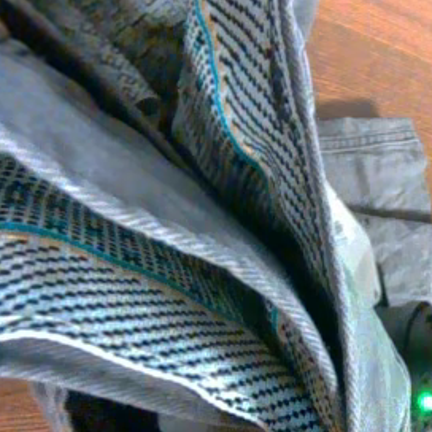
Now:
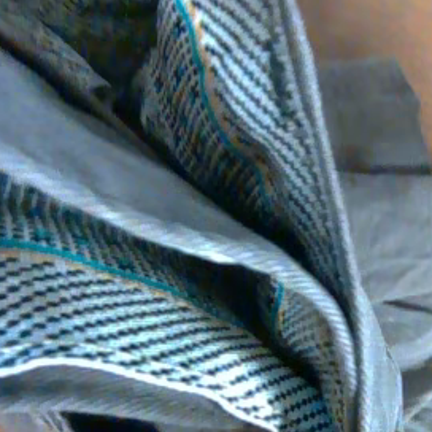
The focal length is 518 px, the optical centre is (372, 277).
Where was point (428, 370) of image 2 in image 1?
hidden
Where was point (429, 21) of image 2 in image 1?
out of view
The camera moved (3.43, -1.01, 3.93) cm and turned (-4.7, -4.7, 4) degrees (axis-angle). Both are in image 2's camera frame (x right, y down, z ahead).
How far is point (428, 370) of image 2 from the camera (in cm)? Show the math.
In image 1: hidden, so can't triangulate
Depth by eye ≈ 36.5 cm
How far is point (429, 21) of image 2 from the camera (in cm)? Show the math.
In image 1: out of view, so can't triangulate
Depth by eye ≈ 41.7 cm
